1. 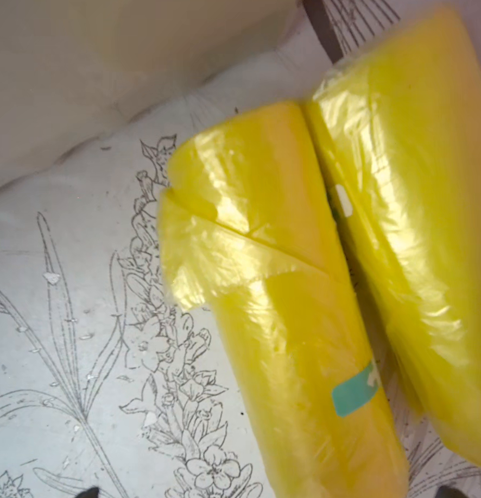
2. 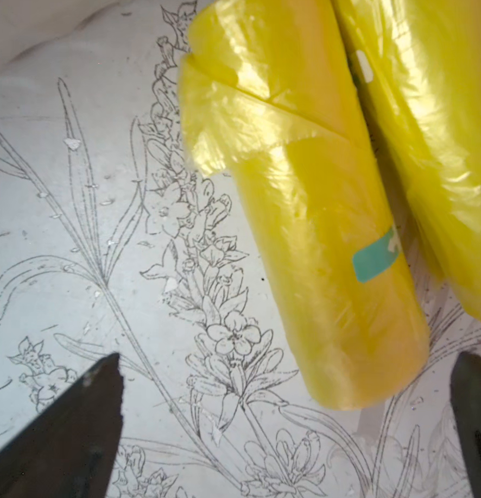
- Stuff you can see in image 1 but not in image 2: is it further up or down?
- up
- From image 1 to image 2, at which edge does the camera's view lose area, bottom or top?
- top
